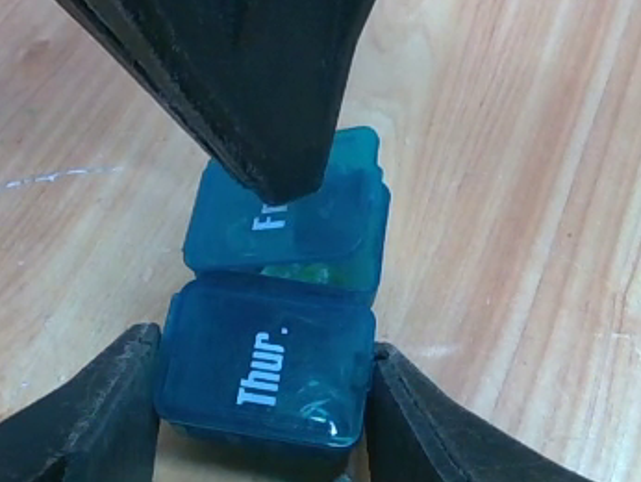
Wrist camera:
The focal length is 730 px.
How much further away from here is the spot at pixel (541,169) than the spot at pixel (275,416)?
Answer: 5.6 cm
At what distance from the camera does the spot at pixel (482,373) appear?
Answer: 15.8 cm
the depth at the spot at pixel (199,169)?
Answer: 18.0 cm
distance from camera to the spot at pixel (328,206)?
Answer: 14.0 cm
